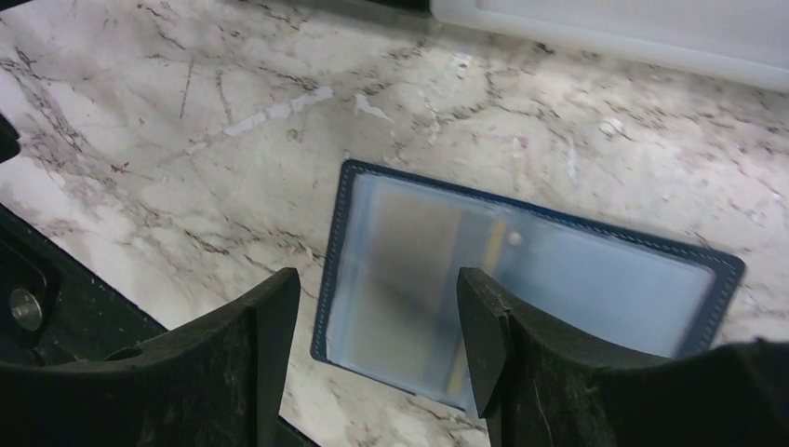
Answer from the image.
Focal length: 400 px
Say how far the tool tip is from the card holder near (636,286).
10.0cm
